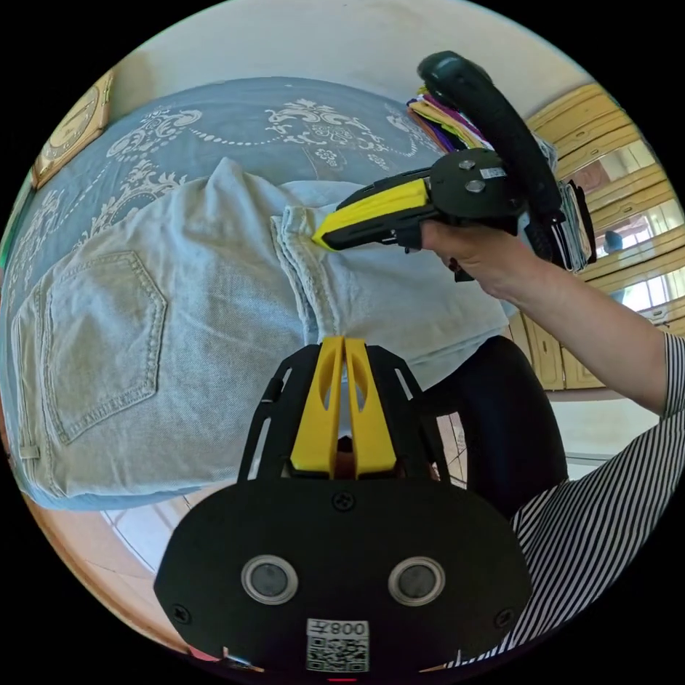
- What margin of depth does point <266, 171> have over point <338, 312>?
- 0.046 meters farther.
- What margin of depth does point <358, 321> have over point <201, 437>?
- 0.076 meters farther.
- What margin of depth does point <237, 217> have over point <169, 400>?
- 0.057 meters farther.
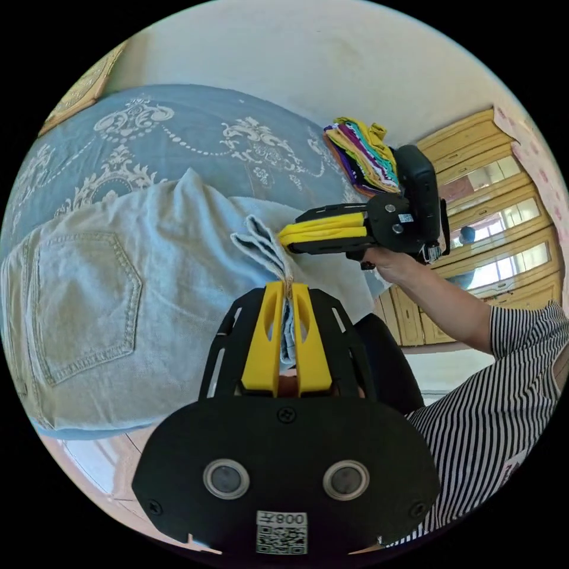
- What margin of depth does point <243, 200> have over point <186, 241>?
- 0.078 meters farther.
- What margin of depth does point <211, 235> have over point <336, 350>?
- 0.206 meters farther.
- What margin of depth does point <361, 281> have over point <168, 245>?
- 0.246 meters farther.
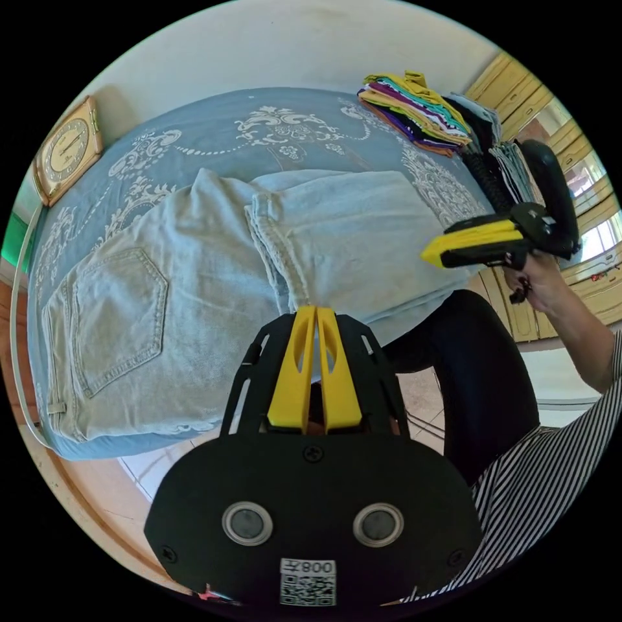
- What margin of depth does point <380, 332> have over point <179, 317>?
- 0.059 meters farther.
- What margin of depth does point <389, 273> have over point <289, 405>?
- 0.214 meters farther.
